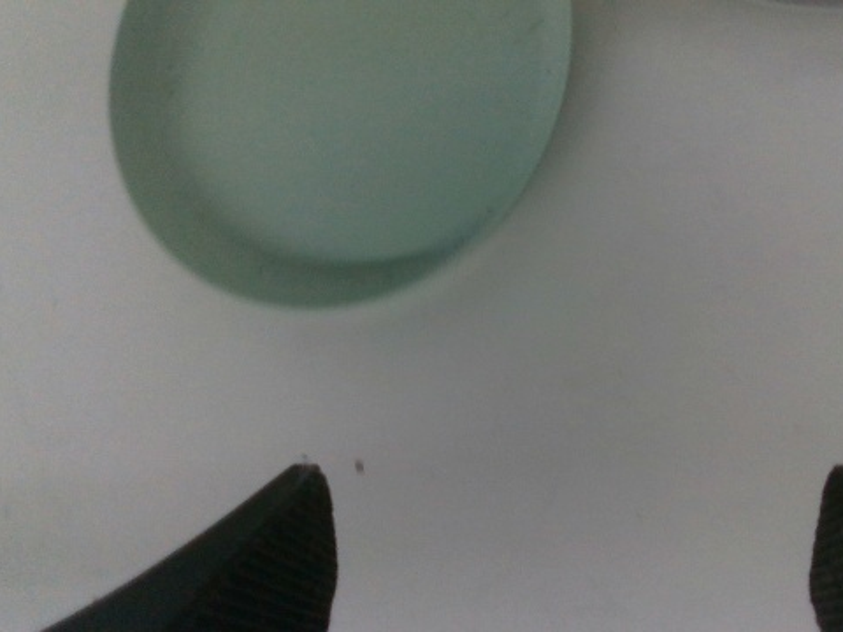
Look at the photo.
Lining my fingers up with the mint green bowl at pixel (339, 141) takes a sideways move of 8.3 centimeters to the left.
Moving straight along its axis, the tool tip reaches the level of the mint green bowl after 22.0 centimeters.
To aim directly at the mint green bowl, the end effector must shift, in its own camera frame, up.
